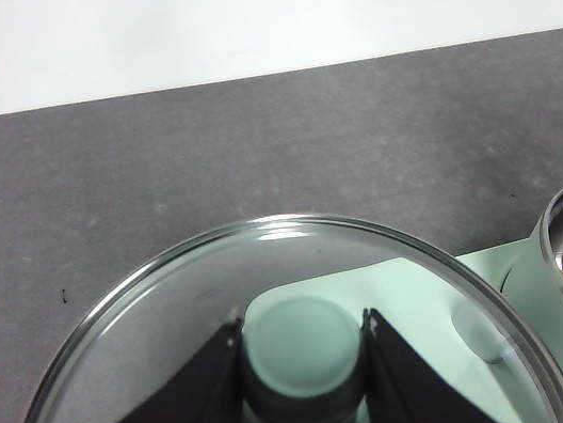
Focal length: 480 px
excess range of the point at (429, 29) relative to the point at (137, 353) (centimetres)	51.7
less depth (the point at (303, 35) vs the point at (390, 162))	point at (390, 162)
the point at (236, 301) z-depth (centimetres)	17.4
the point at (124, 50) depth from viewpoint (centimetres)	57.7
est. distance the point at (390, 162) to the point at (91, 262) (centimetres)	32.8
